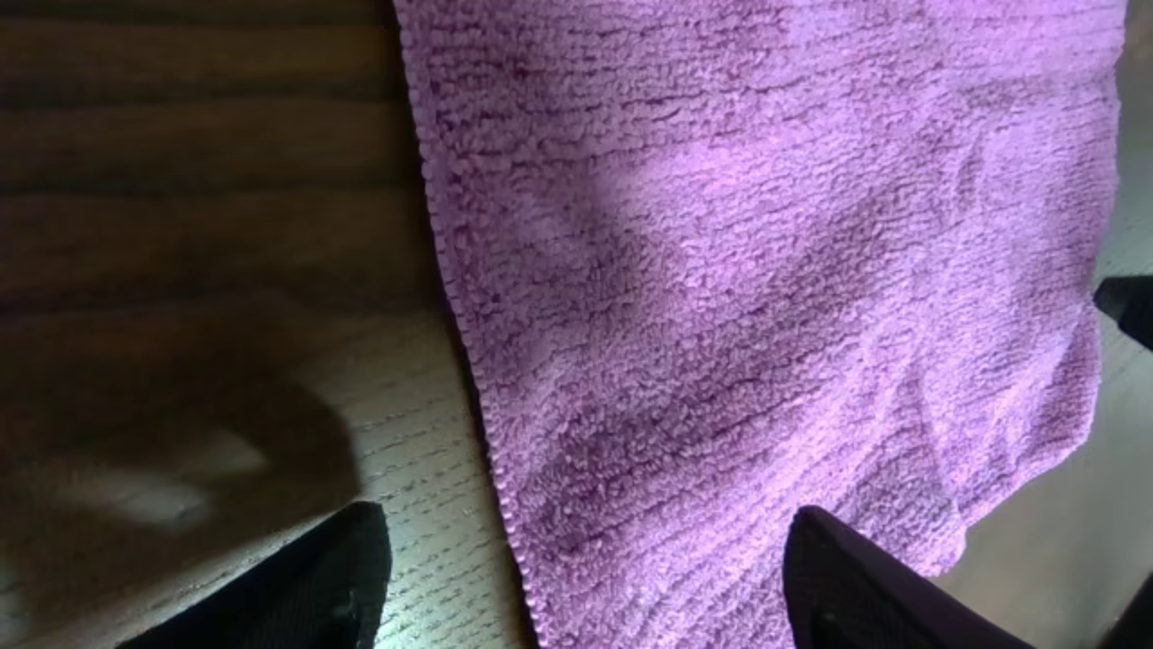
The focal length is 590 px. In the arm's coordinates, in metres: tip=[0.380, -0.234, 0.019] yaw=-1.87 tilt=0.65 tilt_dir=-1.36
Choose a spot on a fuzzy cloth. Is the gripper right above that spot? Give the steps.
Fuzzy cloth: pixel (770, 191)
Going straight down, the gripper lands at: (522, 492)
Gap right in the image ≈ 0.069 m
Gap up in the image ≈ 0.058 m
Image right, in the arm's axes = (cos(yaw), sin(yaw)) = (cos(-1.87), sin(-1.87)) = (-0.295, -0.956)
Image up, in the arm's axes = (-sin(yaw), cos(yaw)) = (0.956, -0.295)
Move = gap right * image right + gap up * image up = 0.069 * (-0.295, -0.956) + 0.058 * (0.956, -0.295) = (0.035, -0.083) m
Goal = tip + move = (0.380, -0.234) + (0.035, -0.083) = (0.415, -0.317) m
Distance to move = sqrt(0.035^2 + (-0.083)^2) = 0.090 m
Lined up (within 0.02 m)? 0.090 >= 0.02, so no
